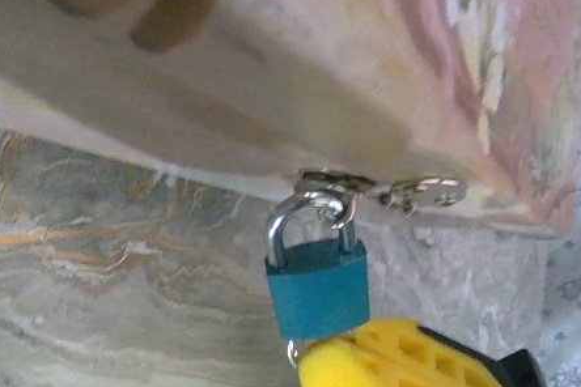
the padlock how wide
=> ~23 millimetres.
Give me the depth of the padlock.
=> ~119 millimetres.
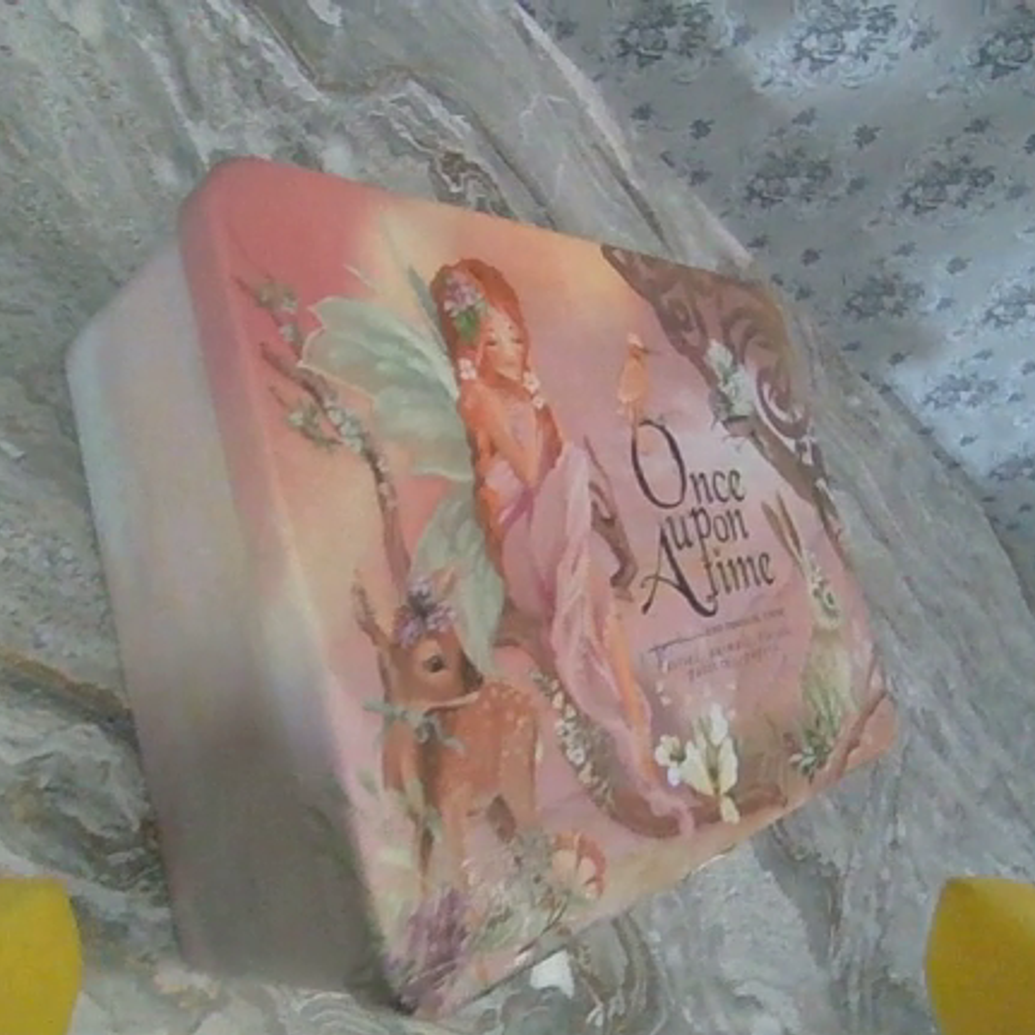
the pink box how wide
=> ~175 millimetres.
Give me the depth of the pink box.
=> ~211 millimetres.
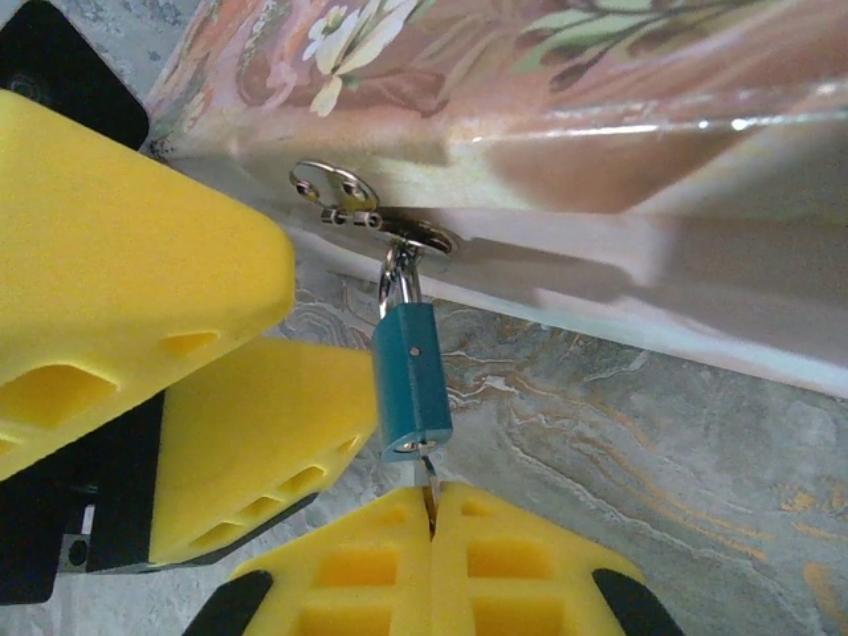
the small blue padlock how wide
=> ~12 millimetres.
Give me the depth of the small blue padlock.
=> ~90 millimetres.
